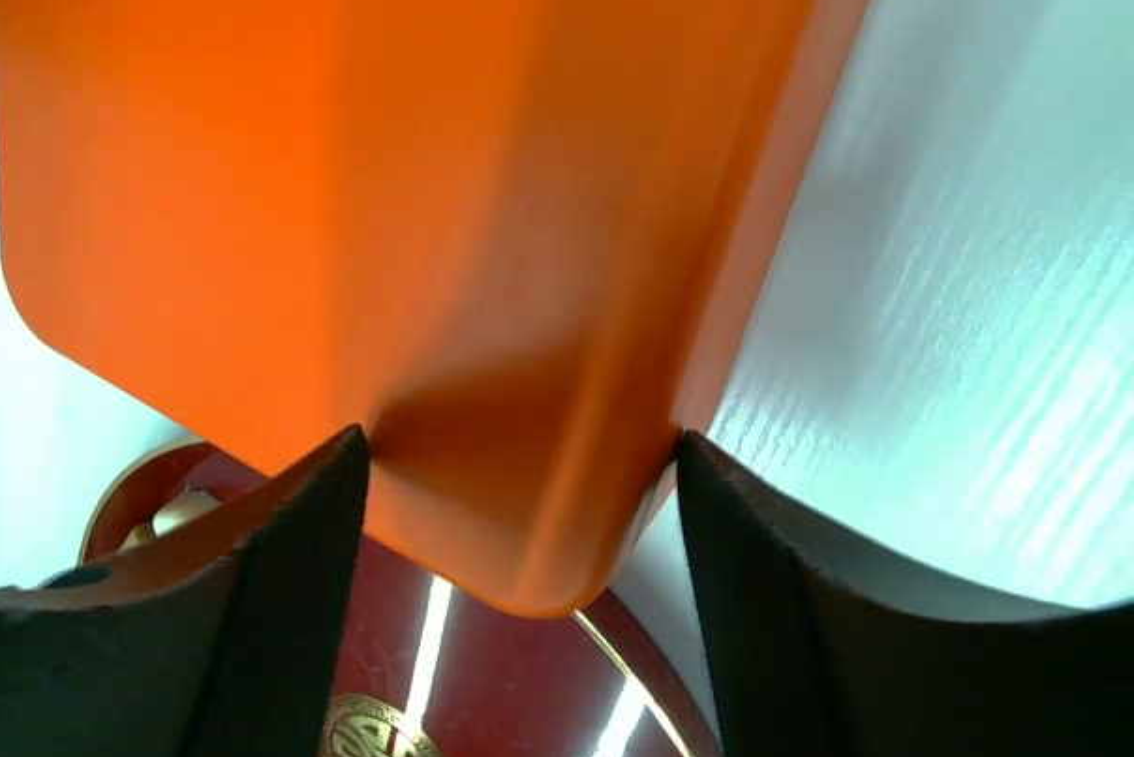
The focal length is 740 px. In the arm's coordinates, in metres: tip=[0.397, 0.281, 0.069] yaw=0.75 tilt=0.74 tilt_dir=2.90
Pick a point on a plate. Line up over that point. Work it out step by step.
Plate: pixel (496, 701)
Spot straight below the gripper: (522, 448)
Error right in the image ≈ -0.038 m
Error up in the image ≈ -0.119 m
Image right, in the arm's axes = (cos(yaw), sin(yaw)) = (cos(0.75), sin(0.75)) = (0.732, 0.682)
Image up, in the arm's axes = (-sin(yaw), cos(yaw)) = (-0.682, 0.732)
Move = error right * image right + error up * image up = -0.038 * (0.732, 0.682) + (-0.119) * (-0.682, 0.732) = (0.053, -0.113) m
Target = tip + move = (0.397, 0.281) + (0.053, -0.113) = (0.450, 0.168) m
Length of the move = sqrt(0.053^2 + (-0.113)^2) = 0.125 m
Already lined up (within 0.02 m)? 0.125 >= 0.02, so no
